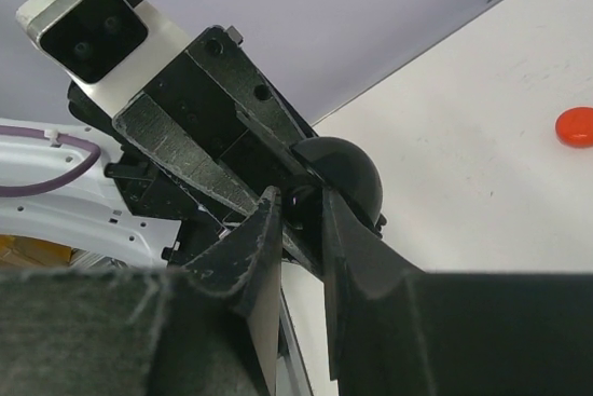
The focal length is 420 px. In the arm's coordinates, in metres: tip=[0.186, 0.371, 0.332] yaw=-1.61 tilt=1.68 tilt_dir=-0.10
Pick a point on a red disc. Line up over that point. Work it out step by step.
Red disc: pixel (582, 127)
Going straight down, the gripper lands at: (303, 197)
Offset right in the image ≈ 0.175 m
Offset up in the image ≈ 0.243 m
Image right, in the arm's axes = (cos(yaw), sin(yaw)) = (cos(-1.61), sin(-1.61)) = (-0.039, -0.999)
Image up, in the arm's axes = (-sin(yaw), cos(yaw)) = (0.999, -0.039)
Move = offset right × image right + offset up × image up = 0.175 × (-0.039, -0.999) + 0.243 × (0.999, -0.039) = (0.236, -0.184) m
New position = tip + move = (0.186, 0.371) + (0.236, -0.184) = (0.422, 0.187) m
Length of the move = √(0.236² + (-0.184)²) = 0.299 m
Lined up before moving (within 0.02 m)? 0.299 ≥ 0.02, so no
